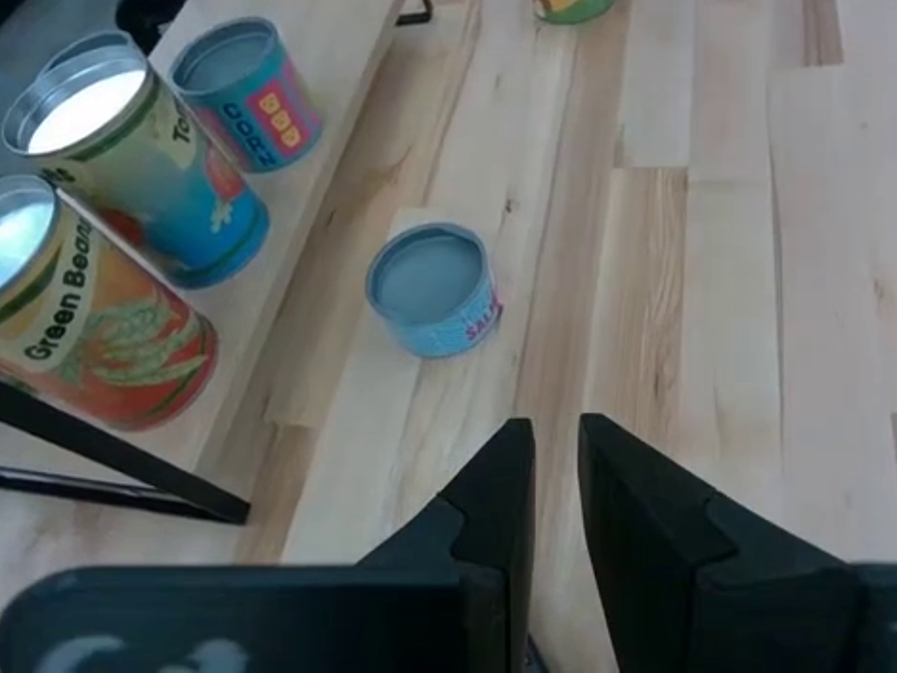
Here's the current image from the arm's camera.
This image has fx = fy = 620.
Prompt: Quick check: fingertips to the small salmon can located at (433, 293), along the approach axis, how far?
Response: 8.4 inches along the approach axis.

Prompt: For the gripper to line up with the tall can located at (100, 125), what vertical move in the tool frame is needed?
Response: Moving 2.0 inches up aligns it.

Prompt: For the small salmon can located at (433, 293), what's the left/right correction for the gripper?
Response: That's 1.7 inches to the left.

Prompt: Sideways move to line up with the tall can located at (100, 125), please.
Response: It's 6.8 inches to the left.

Prompt: 3.3 inches forward along the gripper axis — would that still leave it short of the tall can located at (100, 125)? Yes or no?
Response: yes

